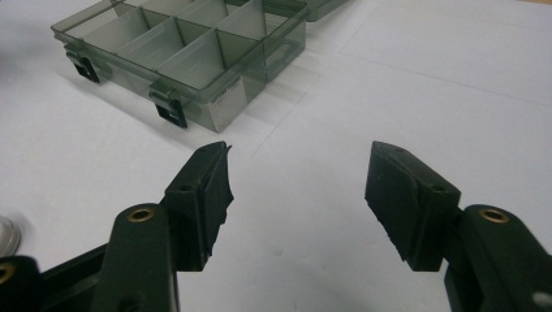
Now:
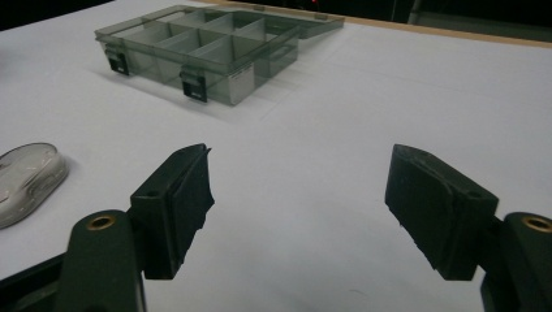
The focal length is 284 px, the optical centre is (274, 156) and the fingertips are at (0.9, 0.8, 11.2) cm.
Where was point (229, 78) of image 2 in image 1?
[209, 105]
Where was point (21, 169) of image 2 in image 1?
out of view
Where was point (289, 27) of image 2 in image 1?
[296, 7]
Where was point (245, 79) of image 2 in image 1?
[232, 98]
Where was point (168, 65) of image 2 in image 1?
[138, 79]
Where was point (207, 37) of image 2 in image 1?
[188, 28]
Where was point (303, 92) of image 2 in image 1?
[309, 107]
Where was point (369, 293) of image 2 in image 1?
out of view
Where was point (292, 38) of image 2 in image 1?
[297, 26]
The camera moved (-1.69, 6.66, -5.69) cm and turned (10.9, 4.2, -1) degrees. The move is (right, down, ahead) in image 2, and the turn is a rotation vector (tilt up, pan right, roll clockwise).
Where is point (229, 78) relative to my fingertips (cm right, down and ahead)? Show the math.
In image 1: (209, 105)
Lens distortion: small
Without the rotation = (209, 105) rotated by (-10.9, -4.2, 1) degrees = (188, 158)
Parallax in y = 158 - 78 = 80 px
Pixels from centre = 158 - 156 = 2 px
Depth = (focal length * move down - pixels from centre * move ahead) / parallax = (284 * 6.66 - 2 * (-5.69)) / 80 = (1891.44 - (-11.38)) / 80 = 1902.82 / 80 = 23.8 cm
Right of the camera = (x - centre x) * depth / focal length = (229 - 274) * 23.8 / 284 = -3.8 cm
Down from the camera = (y - centre y) * depth / focal length = (78 - 156) * 23.8 / 284 = -6.5 cm
Offset = (right, down, depth) - fingertips = (-3.8, -6.5, 23.8) - (0.9, 0.8, 11.2) = (-4.7, -7.3, 12.6) cm
Between the fingers? no
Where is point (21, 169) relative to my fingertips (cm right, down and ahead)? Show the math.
In image 1: out of view, so can't triangulate
Depth by eye ~ 18.4 cm
Right of the camera ~ -16.6 cm
Down from the camera ~ 0.8 cm
Offset = (right, down, depth) - fingertips = (-16.6, 0.8, 18.4) - (0.9, 0.8, 11.2) = (-17.5, 0.0, 7.2) cm
Between the fingers? no
